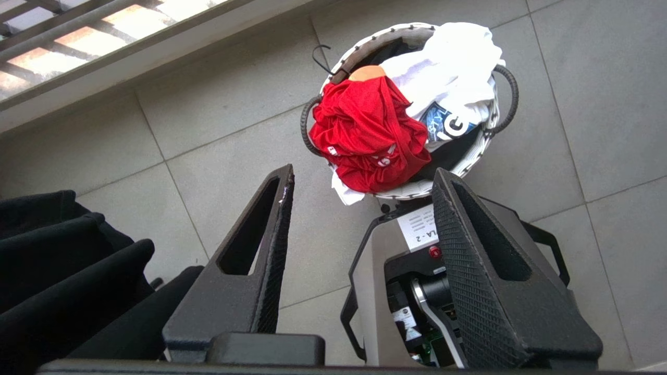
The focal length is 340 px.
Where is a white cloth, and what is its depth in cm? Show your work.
Location: (441, 73)
Opposite edges: (428, 39), (479, 123)
Apparent size = √((479 − 428)² + (123 − 39)²) = 98 px
Physical size ≈ 21.3 cm
Depth = focal length × physical size / apparent size = 340 × 21.3 / 98 = 73.9 cm
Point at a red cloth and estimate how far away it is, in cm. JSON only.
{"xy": [369, 138], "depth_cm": 65.5}
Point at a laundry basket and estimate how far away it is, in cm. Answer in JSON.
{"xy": [415, 33], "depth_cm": 75.9}
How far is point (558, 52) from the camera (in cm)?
102.8
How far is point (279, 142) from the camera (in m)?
1.157
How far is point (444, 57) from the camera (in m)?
0.739
